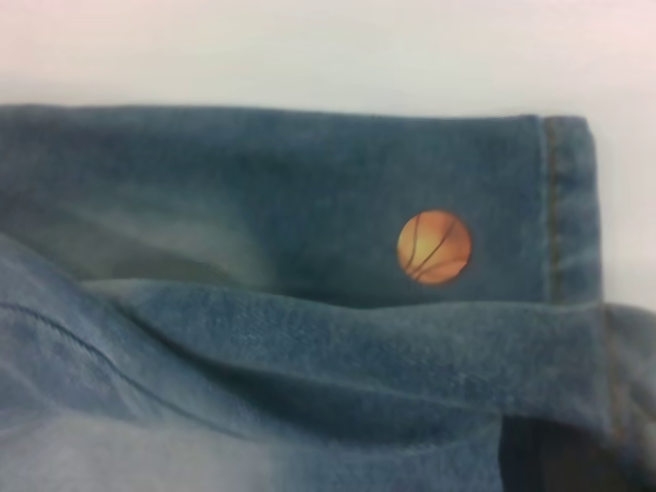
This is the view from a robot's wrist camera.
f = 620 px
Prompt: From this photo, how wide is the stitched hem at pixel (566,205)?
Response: Around 1.9 cm across.

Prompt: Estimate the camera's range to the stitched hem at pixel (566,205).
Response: It's about 24.5 cm away.

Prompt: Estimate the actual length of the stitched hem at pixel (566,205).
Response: Best guess, 7.4 cm.

